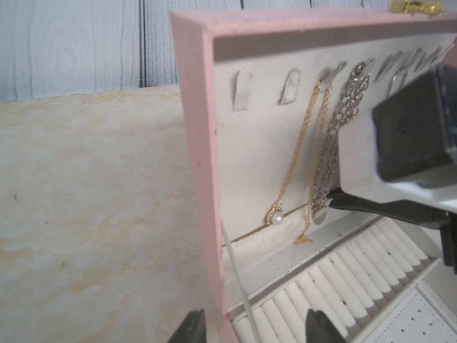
- In gripper-forward terms, how far away is the jewelry box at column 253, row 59 from the tips in inches? Leave out the unit.
= 1.5
- Gripper needs to face the jewelry box. What's the shift across and up/down in inches? Leave out the unit. Use signs: + is right and down.
= (0.1, -3.5)
